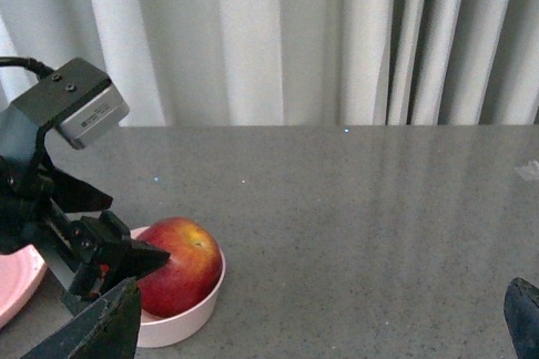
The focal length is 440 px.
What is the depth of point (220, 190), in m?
0.567
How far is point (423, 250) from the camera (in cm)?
46.5
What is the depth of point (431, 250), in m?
0.465
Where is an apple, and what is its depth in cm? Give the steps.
Location: (183, 281)
Edges: (178, 217), (180, 312)
Apparent size = √((180 − 178)² + (312 − 217)²) = 95 px
Actual size ≈ 8.1 cm
Distance = focal length × actual size ÷ apparent size = 440 × 8.1 ÷ 95 = 37.5 cm
